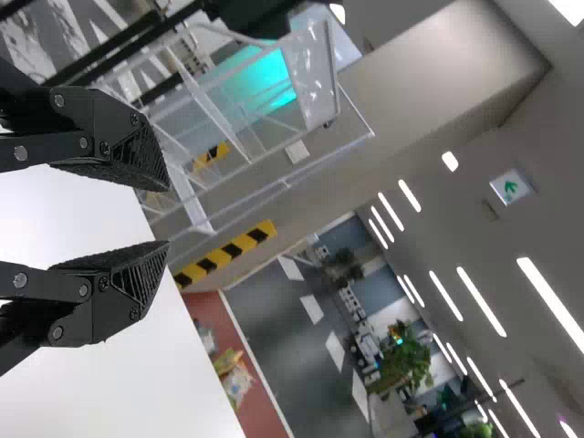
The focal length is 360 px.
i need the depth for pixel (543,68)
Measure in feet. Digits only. 6.8
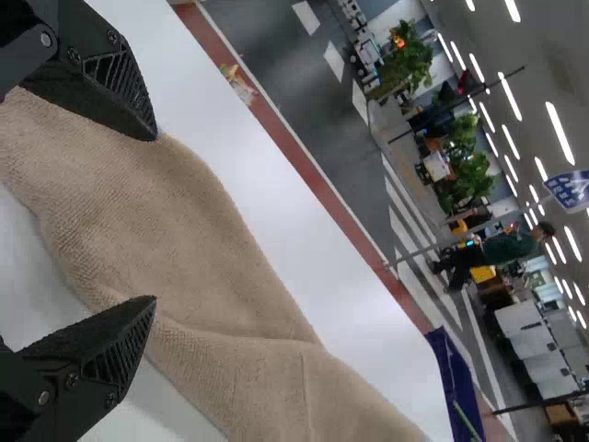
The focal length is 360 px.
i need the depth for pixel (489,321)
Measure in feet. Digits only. 25.8
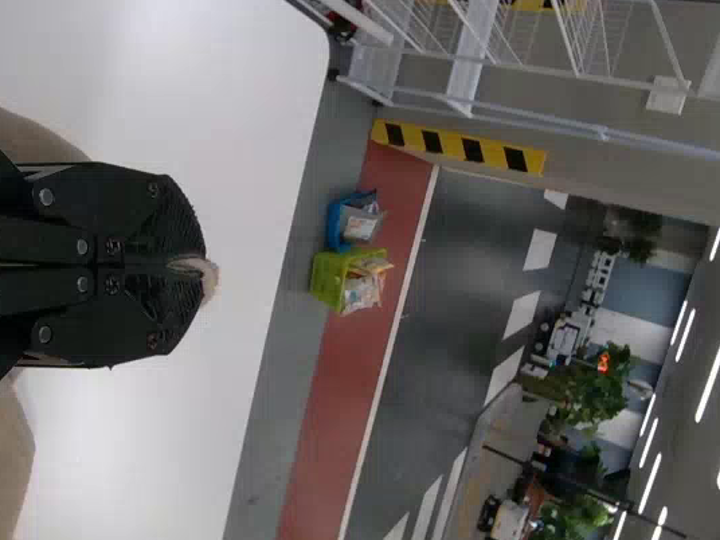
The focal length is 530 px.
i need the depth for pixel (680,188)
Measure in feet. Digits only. 6.0
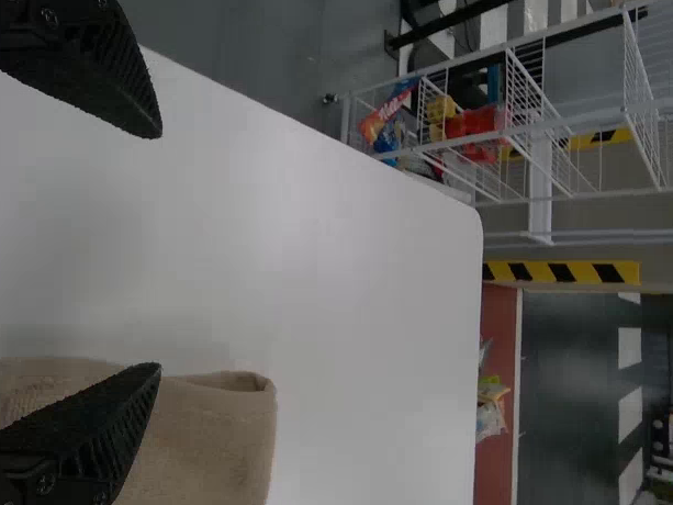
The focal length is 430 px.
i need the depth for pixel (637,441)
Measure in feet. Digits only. 20.8
